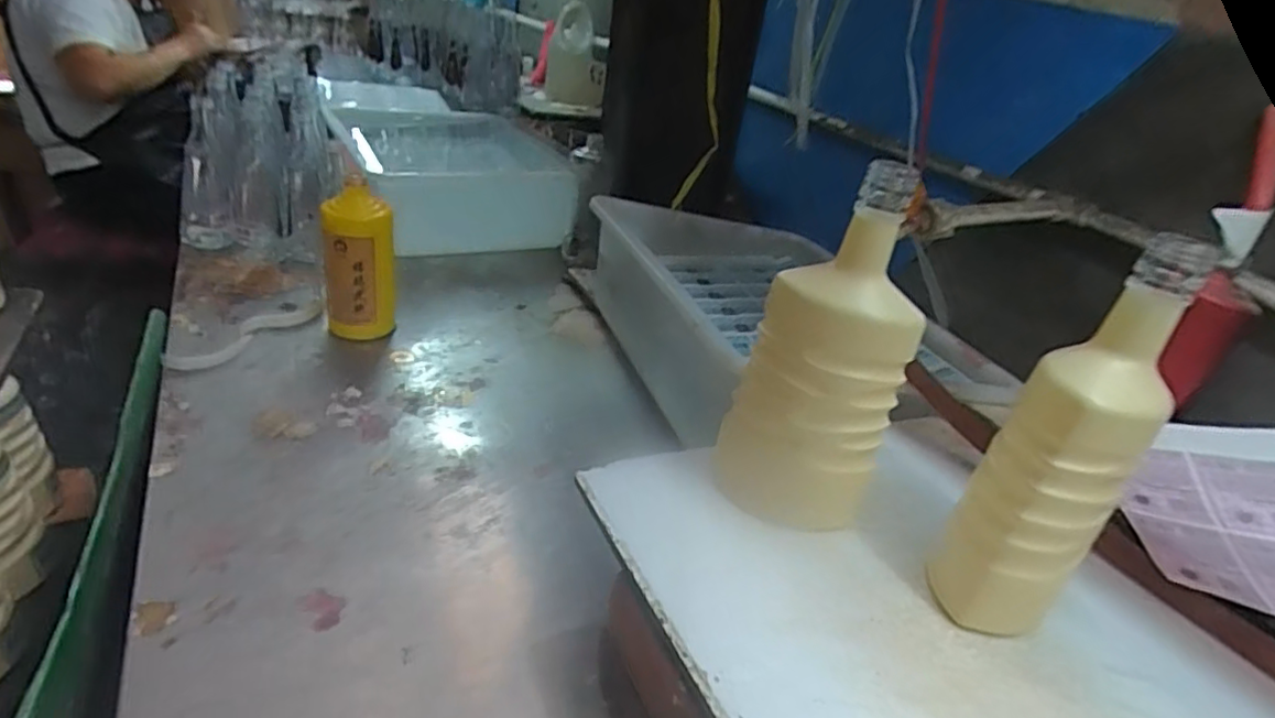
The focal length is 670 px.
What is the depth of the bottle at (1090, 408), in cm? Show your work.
Edge pixels: (1192, 240), (960, 627)
Physical size ≈ 27.3 cm
Size in the image = √((1192 - 960)² + (627 - 240)²) = 451 px
Depth = focal length × physical size / size in the image = 670 × 27.3 / 451 = 40.6 cm
